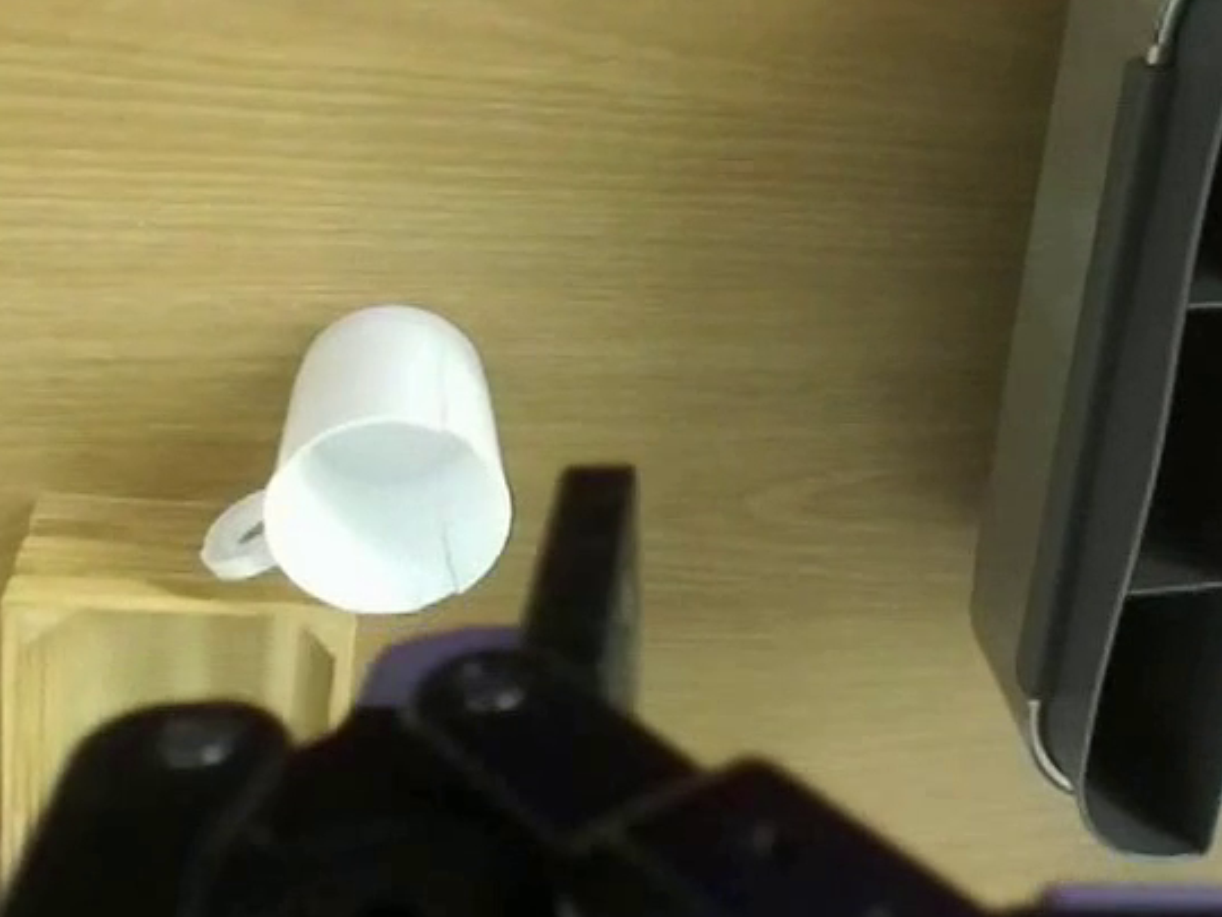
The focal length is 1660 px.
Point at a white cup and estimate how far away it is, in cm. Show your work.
Location: (372, 519)
Edge pixels: (323, 600), (467, 338)
Apparent size = sqrt((467 - 323)**2 + (600 - 338)**2) = 299 px
Real size ~ 9.9 cm
Depth = focal length * real size / apparent size = 1660 * 9.9 / 299 = 55.0 cm
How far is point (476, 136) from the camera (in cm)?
53.9
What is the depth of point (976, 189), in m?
0.581
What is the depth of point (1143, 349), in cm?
46.8
